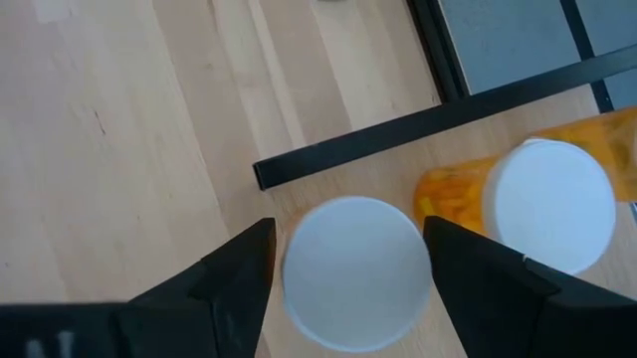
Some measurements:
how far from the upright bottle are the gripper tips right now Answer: It measures 2.0 centimetres.
